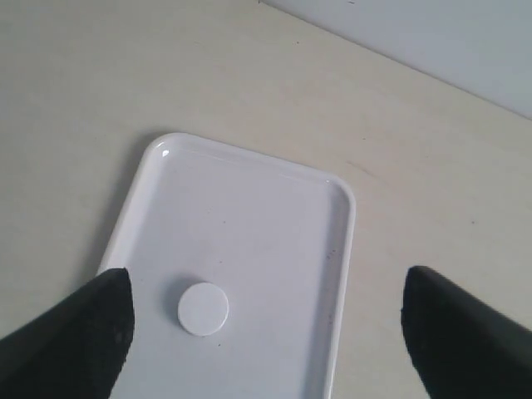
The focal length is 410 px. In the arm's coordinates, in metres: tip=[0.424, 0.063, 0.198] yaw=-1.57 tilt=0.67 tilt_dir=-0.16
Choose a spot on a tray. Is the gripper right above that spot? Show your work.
Tray: at (273, 249)
Going straight down, the gripper lands at: (227, 306)
Offset right in the image ≈ 0.038 m
Offset up in the image ≈ 0.046 m
Image right, in the arm's axes = (cos(yaw), sin(yaw)) = (cos(-1.57), sin(-1.57)) = (0.001, -1.000)
Image up, in the arm's axes = (-sin(yaw), cos(yaw)) = (1.000, 0.001)
Move = offset right × image right + offset up × image up = 0.038 × (0.001, -1.000) + 0.046 × (1.000, 0.001) = (0.046, -0.038) m
Goal = tip + move = (0.424, 0.063) + (0.046, -0.038) = (0.470, 0.025) m
Length of the move = √(0.046² + (-0.038)²) = 0.060 m
Lined up (within 0.02 m)? 0.060 ≥ 0.02, so no
